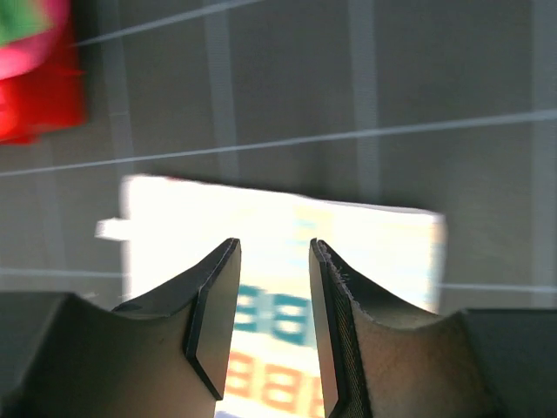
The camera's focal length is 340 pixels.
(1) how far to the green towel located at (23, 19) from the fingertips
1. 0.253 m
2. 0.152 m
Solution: 1
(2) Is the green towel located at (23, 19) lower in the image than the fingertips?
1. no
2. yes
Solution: 1
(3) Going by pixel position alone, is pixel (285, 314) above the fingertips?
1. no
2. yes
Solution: 1
